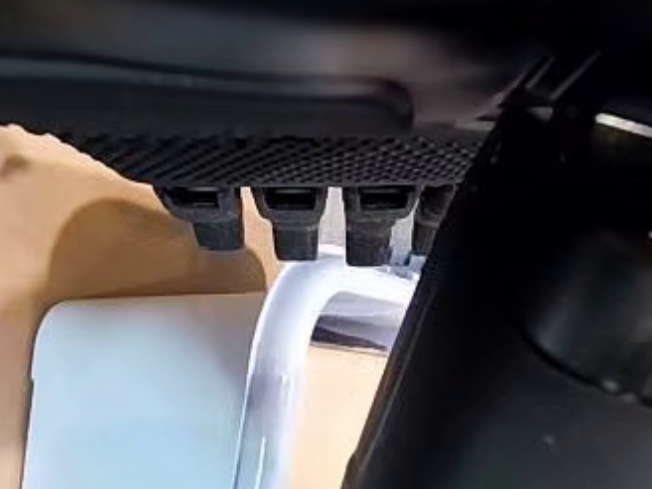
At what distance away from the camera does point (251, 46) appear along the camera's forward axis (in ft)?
0.171

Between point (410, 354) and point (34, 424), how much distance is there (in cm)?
50.9

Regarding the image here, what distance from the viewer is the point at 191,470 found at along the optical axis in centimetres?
34.9

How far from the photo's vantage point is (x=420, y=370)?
0.063 metres

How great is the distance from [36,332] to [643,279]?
526mm

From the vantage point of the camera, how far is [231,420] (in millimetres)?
329

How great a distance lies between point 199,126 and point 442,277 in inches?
1.17

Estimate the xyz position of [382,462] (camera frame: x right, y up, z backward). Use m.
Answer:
(0.007, -0.025, -0.068)

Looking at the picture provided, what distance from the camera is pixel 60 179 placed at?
507mm

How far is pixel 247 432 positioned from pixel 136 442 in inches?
4.69

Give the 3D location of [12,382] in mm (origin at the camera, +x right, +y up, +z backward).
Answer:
(-253, -113, -488)

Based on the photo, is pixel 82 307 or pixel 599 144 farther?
pixel 82 307

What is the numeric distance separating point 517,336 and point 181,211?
0.083 metres

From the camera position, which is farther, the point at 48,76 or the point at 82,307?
the point at 82,307

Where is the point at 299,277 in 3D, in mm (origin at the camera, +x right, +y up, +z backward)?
(-14, -18, -316)

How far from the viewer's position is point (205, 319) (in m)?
0.362

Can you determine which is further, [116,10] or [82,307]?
[82,307]

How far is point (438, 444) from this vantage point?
6.1cm

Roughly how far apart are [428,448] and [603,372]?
1.9 cm

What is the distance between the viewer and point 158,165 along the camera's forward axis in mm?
95

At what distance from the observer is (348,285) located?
0.323 meters
